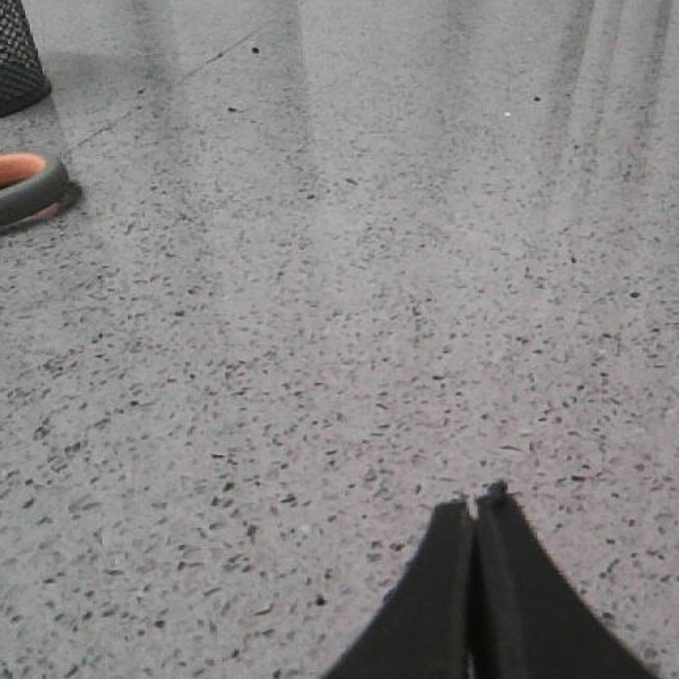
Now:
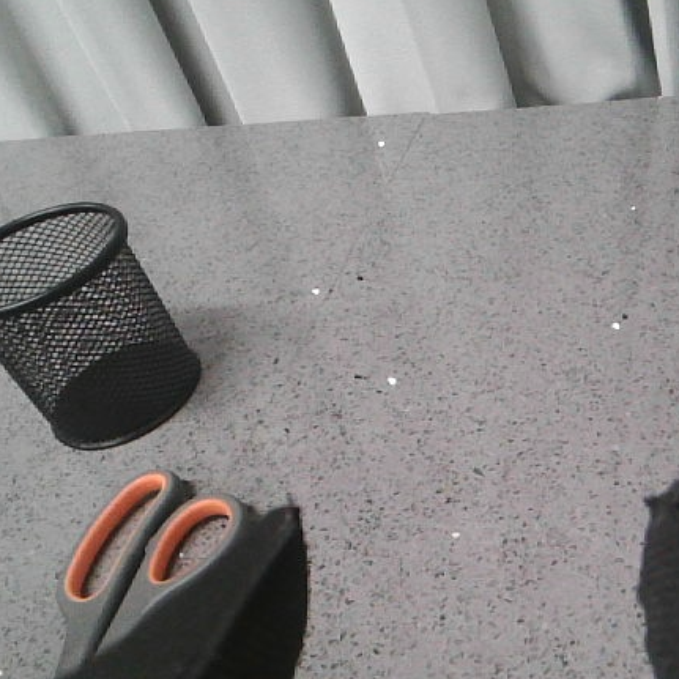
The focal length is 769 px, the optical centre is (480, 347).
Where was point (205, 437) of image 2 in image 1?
[37, 133]
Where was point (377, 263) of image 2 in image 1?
[278, 44]
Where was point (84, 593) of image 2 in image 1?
out of view
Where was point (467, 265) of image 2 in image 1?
[376, 55]
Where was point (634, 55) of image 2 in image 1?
out of view
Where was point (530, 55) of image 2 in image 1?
out of view
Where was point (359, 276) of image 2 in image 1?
[256, 49]
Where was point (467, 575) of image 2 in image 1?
[317, 246]
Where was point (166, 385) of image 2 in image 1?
[3, 76]
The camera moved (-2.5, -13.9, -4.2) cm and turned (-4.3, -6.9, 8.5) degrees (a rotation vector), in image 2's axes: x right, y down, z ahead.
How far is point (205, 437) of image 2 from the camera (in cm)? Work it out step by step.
Match in image 1: (37, 133)
Lens distortion: small
Corrected for the turn = (37, 133) rotated by (4.3, 6.9, -8.5) degrees = (116, 144)
Disparity in y = 144 - 437 = -293 px
Pixels from centre = 144 - 347 = -203 px
Depth = (focal length * move down - pixels from centre * move ahead) / disparity = (769 * (-13.9) - (-203) * (-4.2)) / (-293) = (-10689.1 - 852.6) / (-293) = -11541.7 / (-293) = 39.4 cm
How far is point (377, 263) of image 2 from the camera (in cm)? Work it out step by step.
Match in image 1: (278, 44)
Lens distortion: small
Corrected for the turn = (278, 44) rotated by (4.3, 6.9, -8.5) degrees = (323, 12)
Disparity in y = 12 - 263 = -251 px
Pixels from centre = 12 - 347 = -335 px
Depth = (focal length * move down - pixels from centre * move ahead) / disparity = (769 * (-13.9) - (-335) * (-4.2)) / (-251) = (-10689.1 - 1407) / (-251) = -12096.1 / (-251) = 48.2 cm
